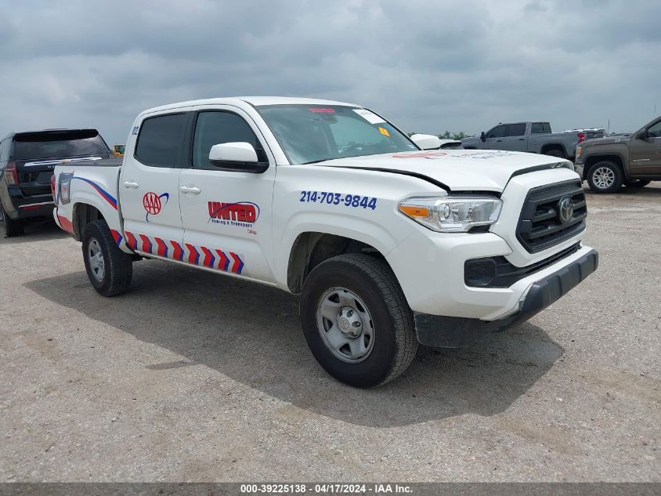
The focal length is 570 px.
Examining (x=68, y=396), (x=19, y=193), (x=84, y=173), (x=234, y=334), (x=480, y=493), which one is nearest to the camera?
(x=480, y=493)

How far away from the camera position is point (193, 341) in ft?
15.0

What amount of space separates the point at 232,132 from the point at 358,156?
3.29 feet

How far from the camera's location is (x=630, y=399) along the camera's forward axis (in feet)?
11.0

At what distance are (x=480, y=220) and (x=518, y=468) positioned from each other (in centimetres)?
126

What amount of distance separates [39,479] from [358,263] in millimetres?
1986

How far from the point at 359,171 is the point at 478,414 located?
5.21 feet

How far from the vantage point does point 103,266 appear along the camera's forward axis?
230 inches

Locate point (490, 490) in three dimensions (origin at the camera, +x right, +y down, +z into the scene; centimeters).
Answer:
(72, 109, 257)

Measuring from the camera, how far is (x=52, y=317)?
17.5ft

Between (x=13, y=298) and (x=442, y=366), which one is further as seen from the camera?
(x=13, y=298)

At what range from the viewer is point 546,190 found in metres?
3.43

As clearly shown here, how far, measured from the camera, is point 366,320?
346 centimetres

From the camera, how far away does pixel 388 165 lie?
3524mm

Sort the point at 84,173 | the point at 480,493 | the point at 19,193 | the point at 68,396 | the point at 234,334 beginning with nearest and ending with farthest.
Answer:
the point at 480,493, the point at 68,396, the point at 234,334, the point at 84,173, the point at 19,193

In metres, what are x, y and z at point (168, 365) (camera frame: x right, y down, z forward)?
(-1.16, 0.84, 4.08)

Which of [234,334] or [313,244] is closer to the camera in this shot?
[313,244]

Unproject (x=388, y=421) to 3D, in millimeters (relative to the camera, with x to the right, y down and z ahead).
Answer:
(325, 977, 3215)

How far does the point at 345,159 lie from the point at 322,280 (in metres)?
0.98

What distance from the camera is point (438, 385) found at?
364 cm

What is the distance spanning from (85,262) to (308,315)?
351cm

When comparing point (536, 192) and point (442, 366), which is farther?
point (442, 366)

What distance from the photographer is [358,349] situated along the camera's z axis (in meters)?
3.55
